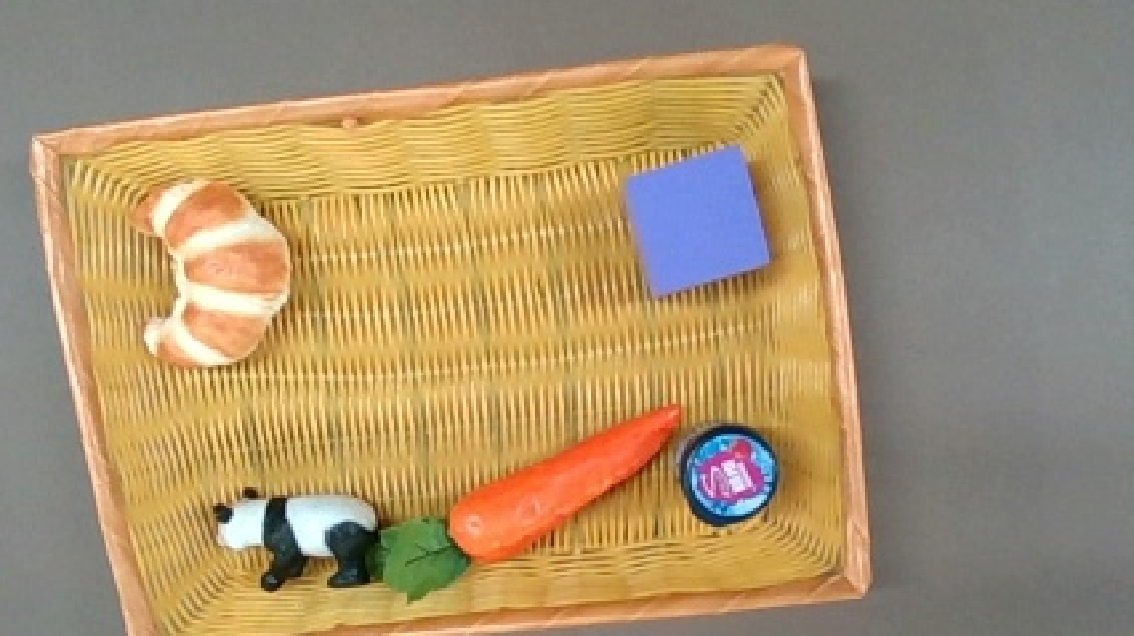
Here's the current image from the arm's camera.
Is the croissant located at <230, 256>'s pixel x-coordinate less than half the image width?
[A] yes [B] no
Answer: A
Hit the croissant located at <230, 256> sideways toward the nearest side edge of the frame. Which way is that, right or left?
[A] right [B] left
Answer: B
